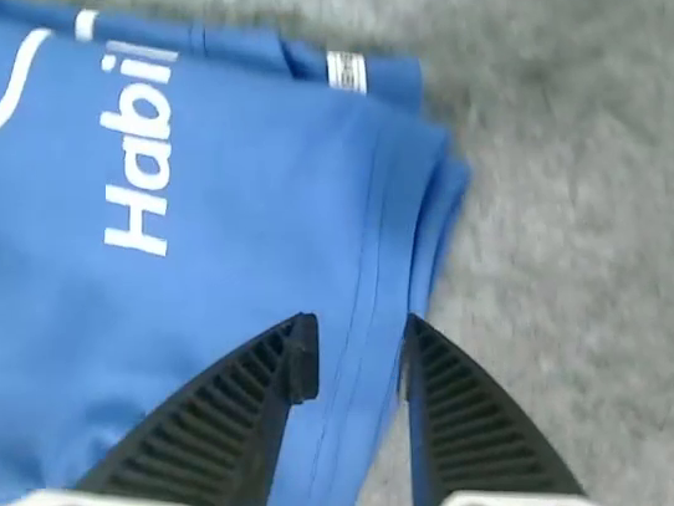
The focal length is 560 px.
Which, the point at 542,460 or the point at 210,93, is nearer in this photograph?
the point at 542,460

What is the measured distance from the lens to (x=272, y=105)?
0.15m

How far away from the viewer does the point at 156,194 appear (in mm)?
159

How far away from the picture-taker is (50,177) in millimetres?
157

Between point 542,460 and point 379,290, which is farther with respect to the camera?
point 379,290

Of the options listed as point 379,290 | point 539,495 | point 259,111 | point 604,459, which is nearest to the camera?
point 539,495

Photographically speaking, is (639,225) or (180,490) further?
(639,225)

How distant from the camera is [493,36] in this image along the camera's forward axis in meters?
0.17

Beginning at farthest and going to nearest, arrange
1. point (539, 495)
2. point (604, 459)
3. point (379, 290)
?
point (604, 459), point (379, 290), point (539, 495)

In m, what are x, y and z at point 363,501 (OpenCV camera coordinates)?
(0.010, 0.096, 0.219)

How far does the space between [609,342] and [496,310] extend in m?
0.04

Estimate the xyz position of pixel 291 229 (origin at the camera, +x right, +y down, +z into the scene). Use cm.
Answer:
(-1.3, -0.7, 16.2)

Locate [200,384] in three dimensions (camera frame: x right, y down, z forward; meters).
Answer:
(-0.025, 0.024, 0.104)

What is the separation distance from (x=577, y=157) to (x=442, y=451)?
0.393ft

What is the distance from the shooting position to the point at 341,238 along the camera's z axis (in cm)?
16.7

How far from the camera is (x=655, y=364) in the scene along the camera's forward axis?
196mm

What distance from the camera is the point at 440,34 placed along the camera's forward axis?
0.17 m

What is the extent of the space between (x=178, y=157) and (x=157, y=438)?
0.09 metres

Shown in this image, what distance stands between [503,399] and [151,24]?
0.456 ft

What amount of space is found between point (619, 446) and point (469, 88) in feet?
0.47

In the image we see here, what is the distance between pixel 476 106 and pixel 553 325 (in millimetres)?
80

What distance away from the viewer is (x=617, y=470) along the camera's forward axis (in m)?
0.21

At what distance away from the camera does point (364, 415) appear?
0.19 meters
